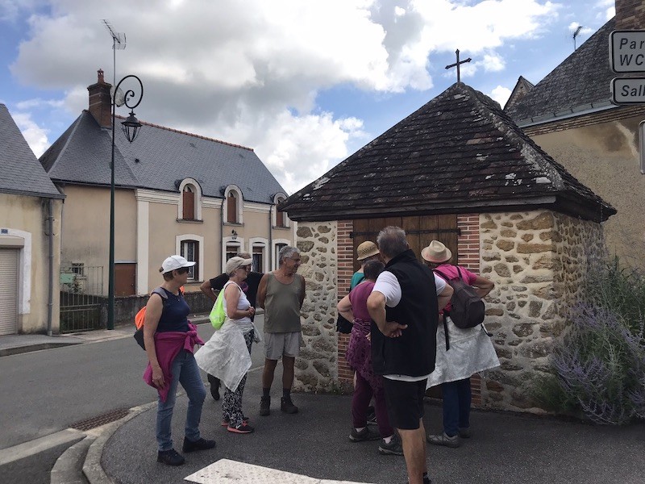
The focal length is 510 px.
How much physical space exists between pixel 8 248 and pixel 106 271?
6545 millimetres

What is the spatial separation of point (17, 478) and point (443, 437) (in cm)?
375

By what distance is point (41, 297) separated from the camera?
542 inches

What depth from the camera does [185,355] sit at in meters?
4.37

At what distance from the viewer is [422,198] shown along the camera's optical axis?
604cm

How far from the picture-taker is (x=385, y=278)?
11.4ft

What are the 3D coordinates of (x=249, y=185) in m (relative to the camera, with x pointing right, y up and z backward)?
(-3.85, 2.96, -26.89)

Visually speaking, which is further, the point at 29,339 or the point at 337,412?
the point at 29,339

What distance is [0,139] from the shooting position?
47.9 feet

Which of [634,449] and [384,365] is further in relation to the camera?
[634,449]

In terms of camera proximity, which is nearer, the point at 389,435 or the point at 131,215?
the point at 389,435

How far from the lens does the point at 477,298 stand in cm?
458

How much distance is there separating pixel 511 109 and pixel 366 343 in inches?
435

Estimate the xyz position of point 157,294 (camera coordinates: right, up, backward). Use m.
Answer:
(-1.36, -0.43, -4.18)

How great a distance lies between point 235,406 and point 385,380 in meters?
2.16

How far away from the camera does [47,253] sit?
13945mm

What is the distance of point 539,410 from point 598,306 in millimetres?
1988

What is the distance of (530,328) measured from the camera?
5.51 m

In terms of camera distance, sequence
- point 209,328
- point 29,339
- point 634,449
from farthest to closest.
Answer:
point 209,328, point 29,339, point 634,449

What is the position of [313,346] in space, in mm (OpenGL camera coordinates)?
(-125, -1403, -6840)

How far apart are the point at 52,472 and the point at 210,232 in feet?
63.3

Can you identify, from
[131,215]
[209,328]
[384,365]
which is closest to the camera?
[384,365]

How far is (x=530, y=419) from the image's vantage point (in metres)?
5.30
